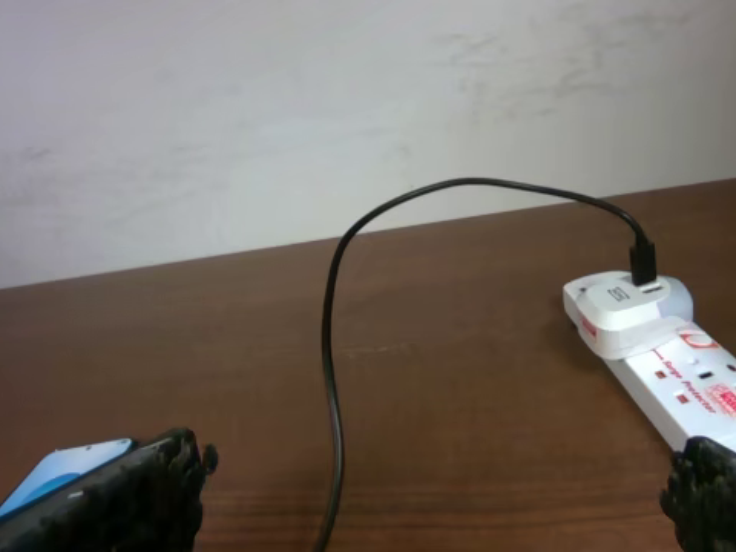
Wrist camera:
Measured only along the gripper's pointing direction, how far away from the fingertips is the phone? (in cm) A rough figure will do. 19 centimeters
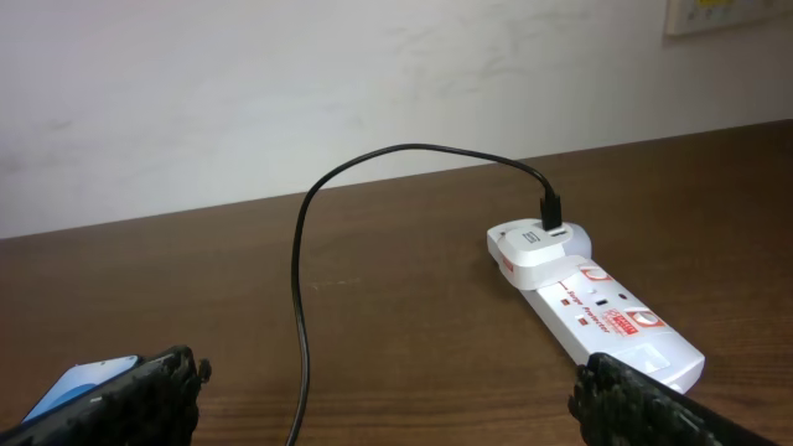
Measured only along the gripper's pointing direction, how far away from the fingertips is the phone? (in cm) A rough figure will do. 19 centimeters
